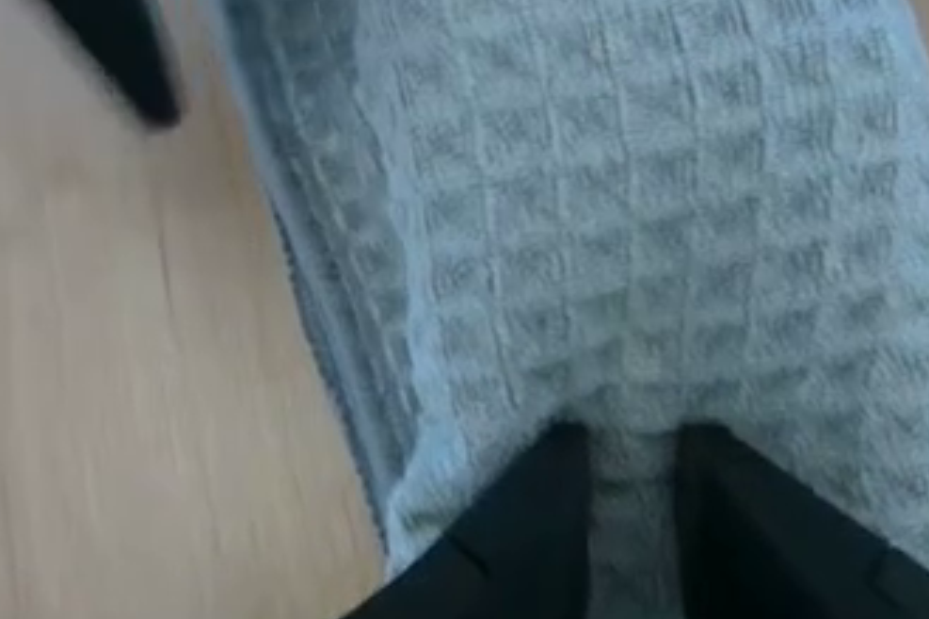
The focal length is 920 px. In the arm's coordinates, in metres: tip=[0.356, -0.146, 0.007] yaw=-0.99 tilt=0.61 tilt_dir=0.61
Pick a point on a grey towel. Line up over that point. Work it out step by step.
Grey towel: pixel (656, 193)
Going straight down, the gripper lands at: (634, 473)
Offset right in the picture: about 0.002 m
Offset up in the picture: about 0.029 m
Picture right, in the arm's axes = (cos(yaw), sin(yaw)) = (cos(-0.99), sin(-0.99)) = (0.549, -0.836)
Picture up, in the arm's axes = (-sin(yaw), cos(yaw)) = (0.836, 0.549)
Move = offset right * picture right + offset up * picture up = 0.002 * (0.549, -0.836) + 0.029 * (0.836, 0.549) = (0.025, 0.014) m
Goal = tip + move = (0.356, -0.146) + (0.025, 0.014) = (0.381, -0.132) m
Length of the move = sqrt(0.025^2 + 0.014^2) = 0.029 m
Lined up to begin with (within 0.02 m)? 0.029 >= 0.02, so no
